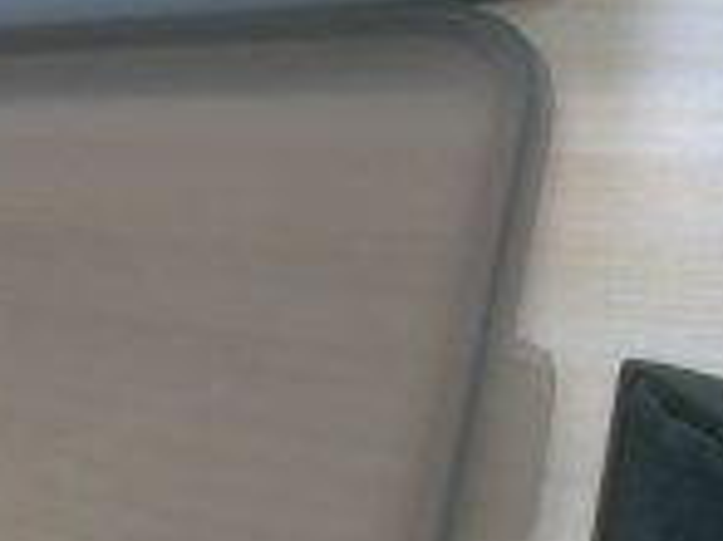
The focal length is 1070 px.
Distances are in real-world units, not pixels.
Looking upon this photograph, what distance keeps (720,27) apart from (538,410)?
110 mm

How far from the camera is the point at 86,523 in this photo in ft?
0.596

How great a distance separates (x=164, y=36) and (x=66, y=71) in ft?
0.092

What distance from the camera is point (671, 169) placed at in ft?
0.740

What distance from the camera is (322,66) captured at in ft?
0.879

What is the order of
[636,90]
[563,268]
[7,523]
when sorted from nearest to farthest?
[7,523] → [563,268] → [636,90]

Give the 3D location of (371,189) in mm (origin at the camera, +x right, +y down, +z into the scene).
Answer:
(1, -17, 234)

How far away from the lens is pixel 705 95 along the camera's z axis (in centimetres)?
23.9

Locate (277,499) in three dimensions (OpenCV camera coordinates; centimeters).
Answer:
(-1.4, 3.9, 18.2)

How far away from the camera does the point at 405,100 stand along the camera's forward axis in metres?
0.253

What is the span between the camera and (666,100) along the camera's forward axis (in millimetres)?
240

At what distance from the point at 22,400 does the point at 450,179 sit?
9.9 centimetres

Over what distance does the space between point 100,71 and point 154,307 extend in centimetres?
9.3

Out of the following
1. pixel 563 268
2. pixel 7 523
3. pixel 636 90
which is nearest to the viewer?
pixel 7 523

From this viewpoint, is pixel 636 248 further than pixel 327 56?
No

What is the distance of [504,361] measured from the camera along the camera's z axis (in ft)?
0.649

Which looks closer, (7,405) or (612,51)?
(7,405)

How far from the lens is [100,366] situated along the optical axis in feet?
0.681

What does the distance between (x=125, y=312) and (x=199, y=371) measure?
0.025 m

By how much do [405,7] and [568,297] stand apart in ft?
0.313

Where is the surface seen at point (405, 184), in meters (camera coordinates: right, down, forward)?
(0.008, -0.018, 0.234)

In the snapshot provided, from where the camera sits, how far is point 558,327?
20.2 cm

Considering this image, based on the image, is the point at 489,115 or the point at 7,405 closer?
the point at 7,405
